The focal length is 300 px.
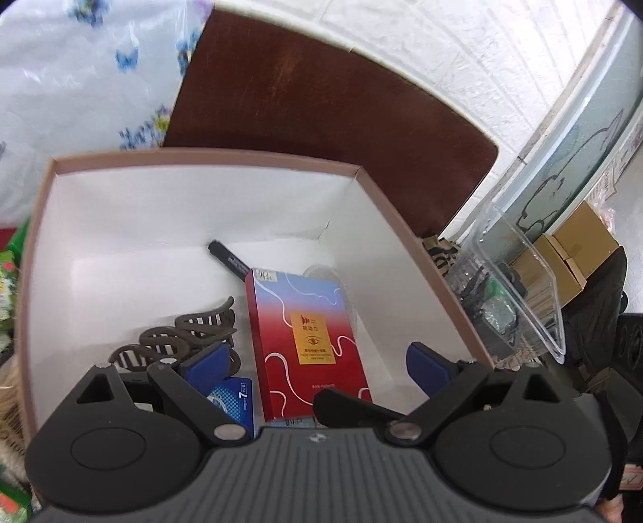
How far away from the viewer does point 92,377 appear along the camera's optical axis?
2.87 inches

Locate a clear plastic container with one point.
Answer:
(519, 282)

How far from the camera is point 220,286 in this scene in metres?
0.28

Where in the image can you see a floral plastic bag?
[80, 81]

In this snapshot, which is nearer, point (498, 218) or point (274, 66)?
point (274, 66)

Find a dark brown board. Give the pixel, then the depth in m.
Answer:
(322,121), 0.261 m

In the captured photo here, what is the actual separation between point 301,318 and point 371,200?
0.14 metres

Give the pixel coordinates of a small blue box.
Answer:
(237, 402)

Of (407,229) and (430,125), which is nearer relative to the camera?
(407,229)

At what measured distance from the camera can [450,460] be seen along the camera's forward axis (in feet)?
0.15

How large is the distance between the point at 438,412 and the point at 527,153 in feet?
2.39

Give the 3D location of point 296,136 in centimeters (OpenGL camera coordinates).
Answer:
(-1.9, 13.0, -26.6)

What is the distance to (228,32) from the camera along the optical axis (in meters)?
0.16

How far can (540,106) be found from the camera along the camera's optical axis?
0.42 m

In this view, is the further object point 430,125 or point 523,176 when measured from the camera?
point 523,176

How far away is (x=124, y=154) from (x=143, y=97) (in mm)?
46

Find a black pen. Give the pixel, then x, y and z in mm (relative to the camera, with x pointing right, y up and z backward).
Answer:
(227,260), at (-89, 12, -290)

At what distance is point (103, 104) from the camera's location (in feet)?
0.51

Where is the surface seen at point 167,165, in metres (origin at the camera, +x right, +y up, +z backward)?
(-0.118, 0.084, -0.204)

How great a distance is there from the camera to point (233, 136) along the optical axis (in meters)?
0.24

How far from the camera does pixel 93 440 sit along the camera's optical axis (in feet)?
0.15

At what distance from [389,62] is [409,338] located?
29.9 cm
